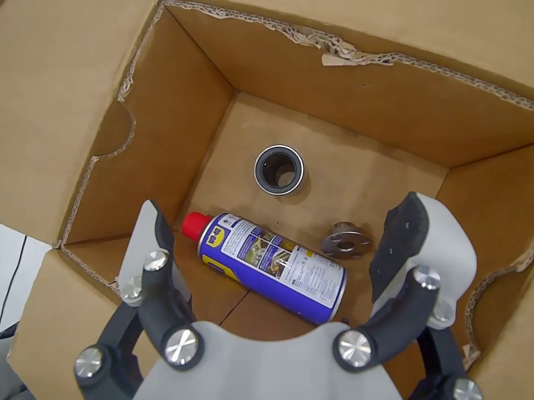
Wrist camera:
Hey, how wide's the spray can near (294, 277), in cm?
About 6.2 centimeters
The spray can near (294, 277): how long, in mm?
About 196 millimeters
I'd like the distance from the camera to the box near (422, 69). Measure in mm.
About 125 millimeters
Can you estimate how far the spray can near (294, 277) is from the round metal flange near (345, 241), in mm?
About 69 millimeters
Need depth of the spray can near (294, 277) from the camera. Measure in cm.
About 22.6 centimeters
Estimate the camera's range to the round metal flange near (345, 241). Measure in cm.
About 24.9 centimeters
